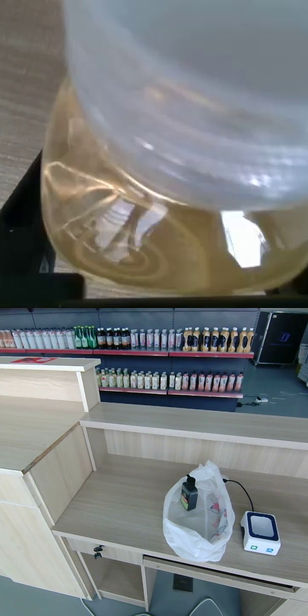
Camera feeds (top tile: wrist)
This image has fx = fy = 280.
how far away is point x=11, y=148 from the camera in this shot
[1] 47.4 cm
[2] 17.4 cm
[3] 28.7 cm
[2]
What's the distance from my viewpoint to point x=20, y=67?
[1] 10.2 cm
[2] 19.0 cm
[2]
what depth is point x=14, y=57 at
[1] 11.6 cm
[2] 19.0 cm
[2]
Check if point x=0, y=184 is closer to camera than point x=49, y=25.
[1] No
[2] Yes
[2]
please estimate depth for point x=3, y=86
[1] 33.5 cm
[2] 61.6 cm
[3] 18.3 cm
[3]
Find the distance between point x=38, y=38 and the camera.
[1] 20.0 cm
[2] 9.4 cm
[1]
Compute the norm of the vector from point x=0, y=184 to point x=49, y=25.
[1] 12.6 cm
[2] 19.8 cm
[1]
